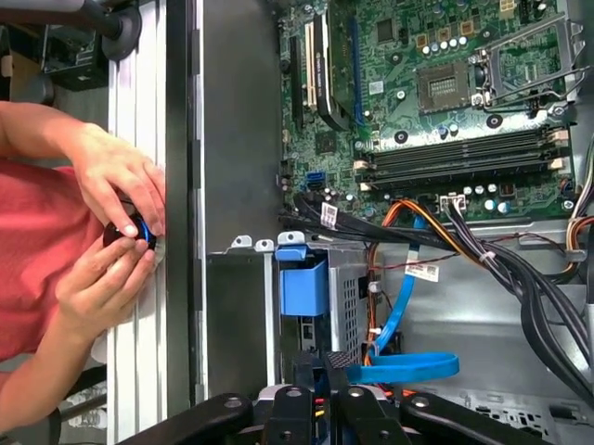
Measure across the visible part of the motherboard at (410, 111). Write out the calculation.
True span ≈ 24.9 cm
Edge pixels: (283, 111), (570, 111)
Span in pixels = 570 - 283 = 287 px
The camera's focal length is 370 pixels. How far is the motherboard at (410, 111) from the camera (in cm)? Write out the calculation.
Distance from the camera = focal length · true span / span in pixels = 370 · 24.9 / 287 = 32.1 cm
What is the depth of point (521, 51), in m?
0.294
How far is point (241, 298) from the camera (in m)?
0.300
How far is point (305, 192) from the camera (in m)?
0.341
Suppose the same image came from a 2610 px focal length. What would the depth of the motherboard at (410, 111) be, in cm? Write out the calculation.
Distance from the camera = focal length · true span / span in pixels = 2610 · 24.9 / 287 = 226.4 cm
